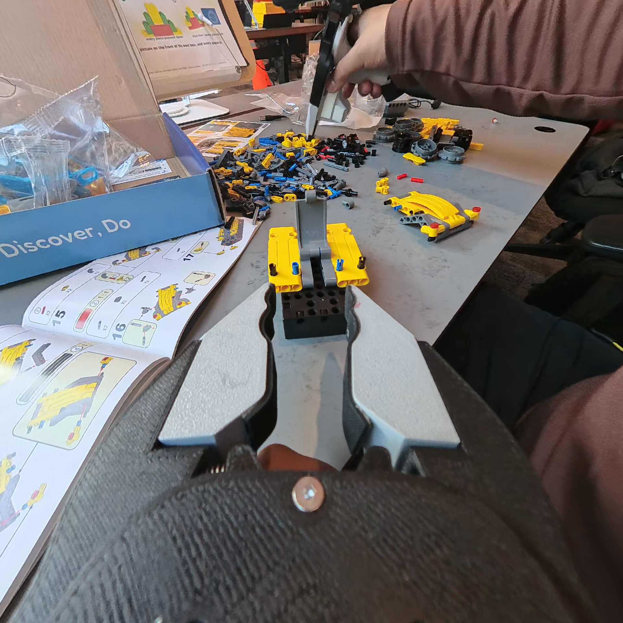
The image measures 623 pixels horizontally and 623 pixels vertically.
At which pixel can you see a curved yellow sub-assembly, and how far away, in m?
[434, 212], 0.274 m

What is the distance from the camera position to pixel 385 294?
221 millimetres

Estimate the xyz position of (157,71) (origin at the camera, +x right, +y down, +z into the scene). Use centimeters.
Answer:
(-25.3, -39.3, 42.8)

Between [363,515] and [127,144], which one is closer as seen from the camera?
[363,515]

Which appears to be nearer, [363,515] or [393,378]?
[363,515]

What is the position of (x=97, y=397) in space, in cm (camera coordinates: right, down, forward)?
(-11.8, 4.8, 14.4)

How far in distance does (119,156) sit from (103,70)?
0.12 meters

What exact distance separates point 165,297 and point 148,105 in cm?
33.9

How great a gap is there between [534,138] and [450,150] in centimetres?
20.8

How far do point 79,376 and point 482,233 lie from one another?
0.36 m

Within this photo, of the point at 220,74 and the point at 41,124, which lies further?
the point at 220,74

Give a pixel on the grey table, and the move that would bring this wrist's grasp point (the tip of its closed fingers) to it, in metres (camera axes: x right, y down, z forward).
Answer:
(421, 290), offset (0.095, -0.003, 0.072)

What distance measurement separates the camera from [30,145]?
0.17 metres

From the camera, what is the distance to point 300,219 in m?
0.20

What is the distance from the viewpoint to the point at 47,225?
21.0 centimetres

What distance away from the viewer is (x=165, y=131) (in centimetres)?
38.2

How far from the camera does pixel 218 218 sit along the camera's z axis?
0.912 feet

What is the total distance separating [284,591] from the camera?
1.54 inches

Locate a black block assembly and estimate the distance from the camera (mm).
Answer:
[313,311], 179 mm

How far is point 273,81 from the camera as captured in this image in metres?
2.80

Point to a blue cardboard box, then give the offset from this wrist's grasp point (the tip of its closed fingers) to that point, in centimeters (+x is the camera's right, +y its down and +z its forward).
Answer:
[111,222], offset (-17.7, -6.4, 7.9)

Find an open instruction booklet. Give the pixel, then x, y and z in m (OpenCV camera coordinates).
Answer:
(101, 330), at (-0.153, 0.014, 0.190)
